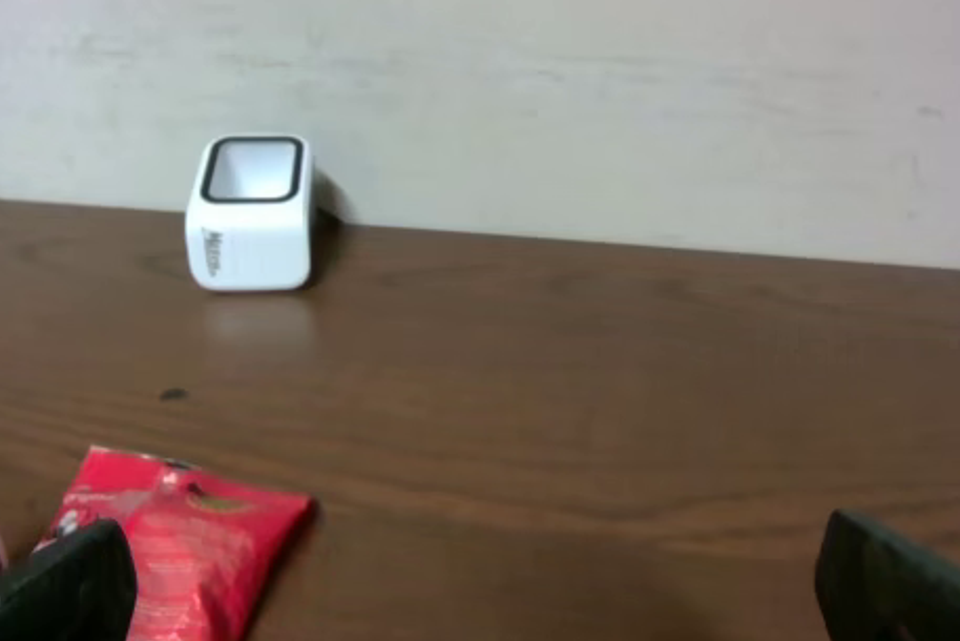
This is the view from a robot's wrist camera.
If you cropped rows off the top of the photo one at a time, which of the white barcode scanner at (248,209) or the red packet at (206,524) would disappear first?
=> The white barcode scanner
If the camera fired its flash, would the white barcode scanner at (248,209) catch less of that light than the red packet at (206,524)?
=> Yes
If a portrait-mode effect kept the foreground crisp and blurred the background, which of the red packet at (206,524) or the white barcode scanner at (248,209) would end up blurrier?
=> The white barcode scanner
